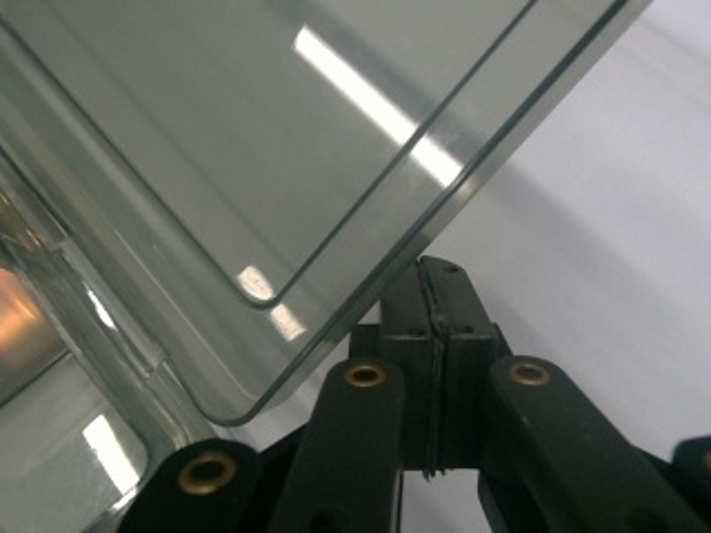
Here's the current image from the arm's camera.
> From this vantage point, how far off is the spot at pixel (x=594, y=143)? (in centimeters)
13.6
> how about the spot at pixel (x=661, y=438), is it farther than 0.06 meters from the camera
Yes
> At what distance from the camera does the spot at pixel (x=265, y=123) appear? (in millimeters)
129
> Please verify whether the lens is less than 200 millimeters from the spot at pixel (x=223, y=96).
Yes
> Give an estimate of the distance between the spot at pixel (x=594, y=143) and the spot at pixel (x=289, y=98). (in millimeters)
87
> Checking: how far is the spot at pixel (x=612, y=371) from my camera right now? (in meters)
0.114
